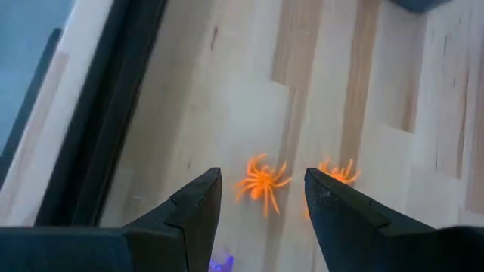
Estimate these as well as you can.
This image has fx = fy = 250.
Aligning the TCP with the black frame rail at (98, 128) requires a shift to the left.
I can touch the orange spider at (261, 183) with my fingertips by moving 0 millimetres to the left, 17 millimetres down and 27 millimetres forward.
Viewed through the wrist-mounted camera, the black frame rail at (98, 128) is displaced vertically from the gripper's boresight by 21 millimetres up.
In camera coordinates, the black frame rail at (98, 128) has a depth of 112 millimetres.
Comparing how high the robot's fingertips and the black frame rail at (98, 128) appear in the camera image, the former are lower.
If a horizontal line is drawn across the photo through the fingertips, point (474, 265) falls below it.
